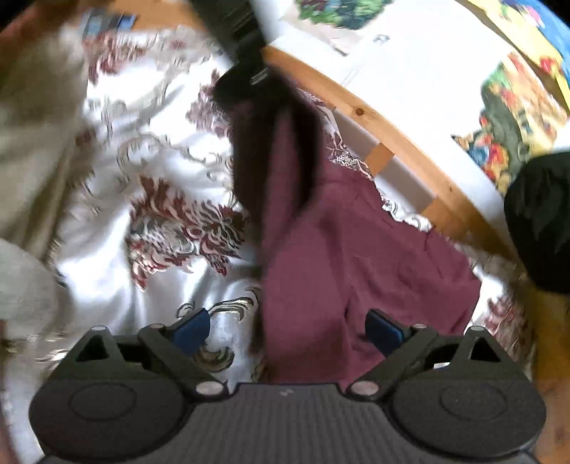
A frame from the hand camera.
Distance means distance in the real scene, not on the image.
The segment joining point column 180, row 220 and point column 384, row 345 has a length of 8.6 in.
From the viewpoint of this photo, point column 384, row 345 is 4.4 in away.
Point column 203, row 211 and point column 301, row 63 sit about 21.0 in from each other.
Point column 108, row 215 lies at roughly 7.2 in from the camera.
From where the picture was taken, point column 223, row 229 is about 11.3 in away.
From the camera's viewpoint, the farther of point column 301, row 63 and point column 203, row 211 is point column 301, row 63.
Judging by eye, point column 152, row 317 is 6.2 in from the camera.
